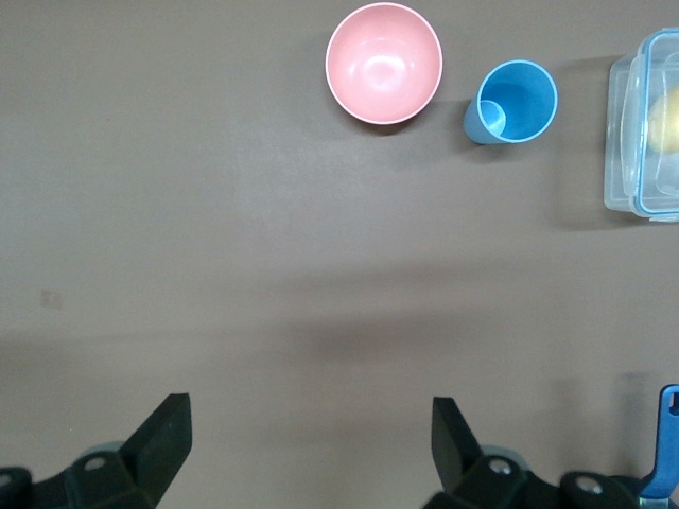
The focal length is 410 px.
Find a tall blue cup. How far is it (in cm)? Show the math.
Position in the image: (512, 102)
Opposite edges: (510, 60), (510, 143)
Size in pixels = 143 − 60 = 83 px
Actual size ≈ 9.6 cm
Distance = focal length × actual size / size in pixels = 410 × 9.6 / 83 = 47.4 cm
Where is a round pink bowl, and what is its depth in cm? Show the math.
Position in the image: (383, 64)
Opposite edges: (325, 63), (441, 63)
Size in pixels = 441 − 325 = 116 px
Actual size ≈ 13.6 cm
Distance = focal length × actual size / size in pixels = 410 × 13.6 / 116 = 48.1 cm
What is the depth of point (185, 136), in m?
0.54
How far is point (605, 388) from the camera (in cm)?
56.6
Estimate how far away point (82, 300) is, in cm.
56.5
